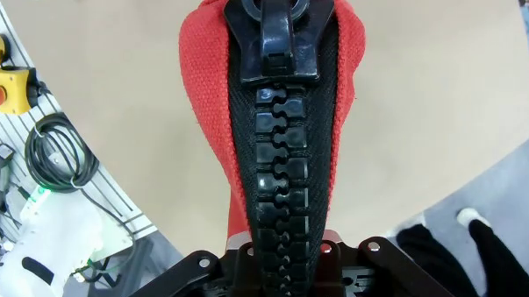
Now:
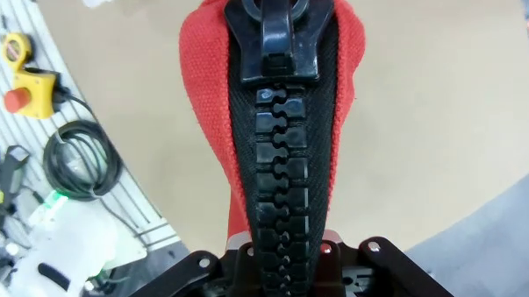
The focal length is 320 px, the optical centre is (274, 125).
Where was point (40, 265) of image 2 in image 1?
[24, 259]
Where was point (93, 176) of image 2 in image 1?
[72, 167]
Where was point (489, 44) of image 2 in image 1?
[470, 0]
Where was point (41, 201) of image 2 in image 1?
[27, 196]
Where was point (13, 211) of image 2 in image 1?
[5, 209]
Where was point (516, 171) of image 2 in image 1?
[512, 139]
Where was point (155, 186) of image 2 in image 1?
[123, 172]
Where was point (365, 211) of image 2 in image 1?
[344, 188]
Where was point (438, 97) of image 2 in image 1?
[414, 60]
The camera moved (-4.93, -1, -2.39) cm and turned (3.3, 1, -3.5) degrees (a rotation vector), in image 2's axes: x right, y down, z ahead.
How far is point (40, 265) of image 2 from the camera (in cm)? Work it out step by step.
In image 1: (24, 259)
Lens distortion: too large to triangulate
Depth ≈ 36.4 cm
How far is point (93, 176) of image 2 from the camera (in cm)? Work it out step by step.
In image 1: (72, 167)
Lens distortion: too large to triangulate
Depth ≈ 50.1 cm
